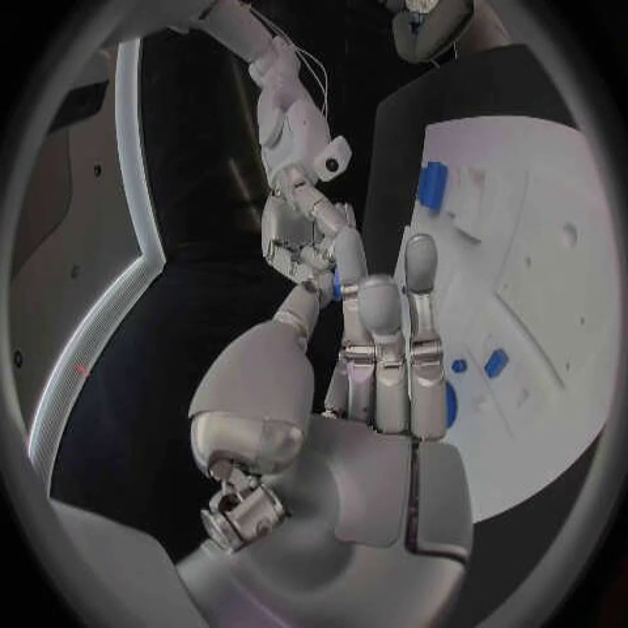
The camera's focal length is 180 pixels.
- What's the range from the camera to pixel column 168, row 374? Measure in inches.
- Roughly 30.1 in
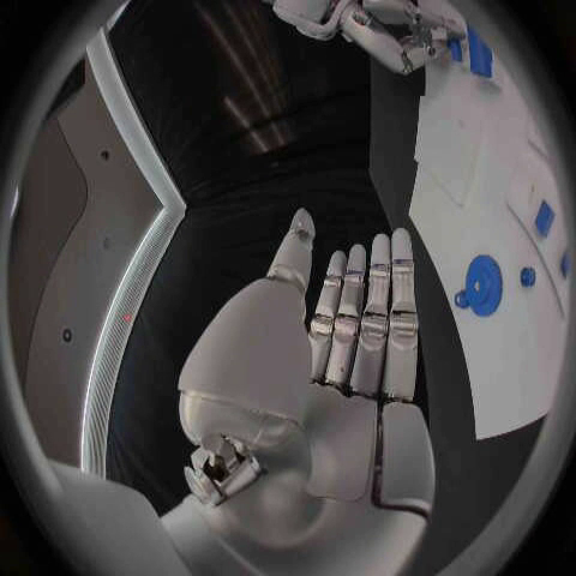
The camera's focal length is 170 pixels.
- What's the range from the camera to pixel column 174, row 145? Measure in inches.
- Roughly 42.8 in
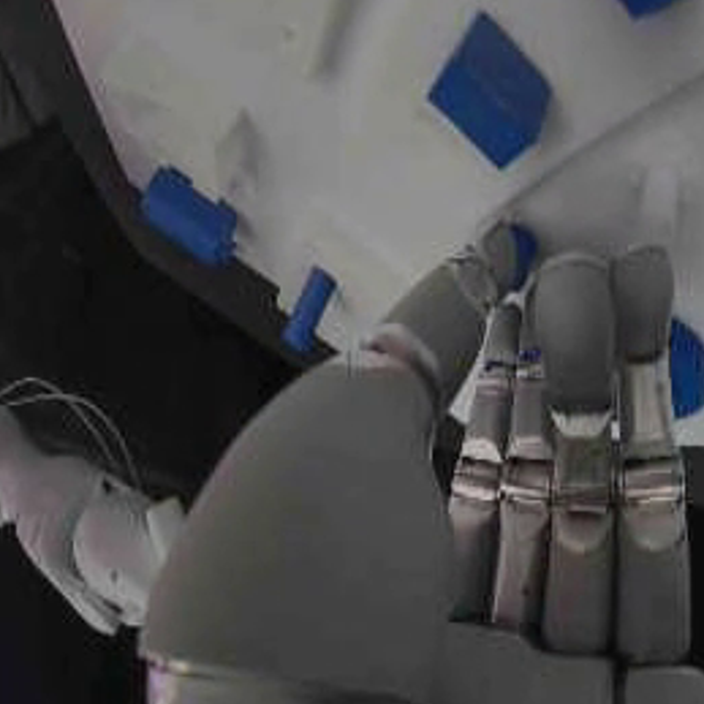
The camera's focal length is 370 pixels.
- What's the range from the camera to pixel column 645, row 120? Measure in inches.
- Roughly 2.4 in
